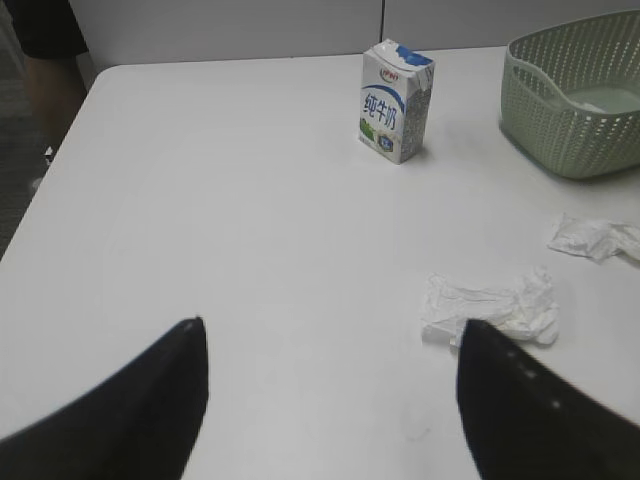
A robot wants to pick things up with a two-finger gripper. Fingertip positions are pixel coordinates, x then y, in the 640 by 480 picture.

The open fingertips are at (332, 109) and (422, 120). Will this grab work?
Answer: No

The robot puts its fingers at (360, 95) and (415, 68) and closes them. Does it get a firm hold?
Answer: Yes

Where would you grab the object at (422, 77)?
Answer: [[357, 73], [439, 90]]

